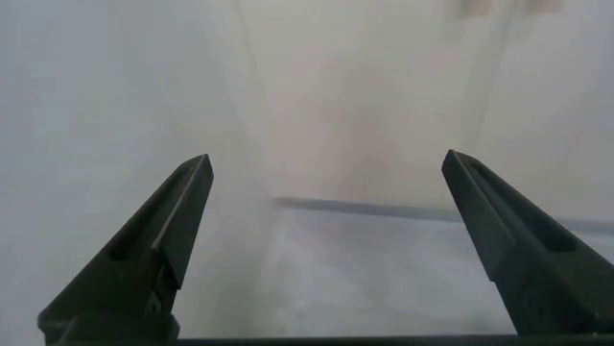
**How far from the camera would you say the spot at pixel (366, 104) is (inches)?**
21.6

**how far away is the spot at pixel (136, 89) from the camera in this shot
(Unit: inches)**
14.7

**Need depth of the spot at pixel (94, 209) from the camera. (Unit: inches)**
13.3

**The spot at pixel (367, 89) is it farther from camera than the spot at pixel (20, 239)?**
yes

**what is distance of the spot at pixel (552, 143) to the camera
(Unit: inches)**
20.9

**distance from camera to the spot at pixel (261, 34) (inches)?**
19.7

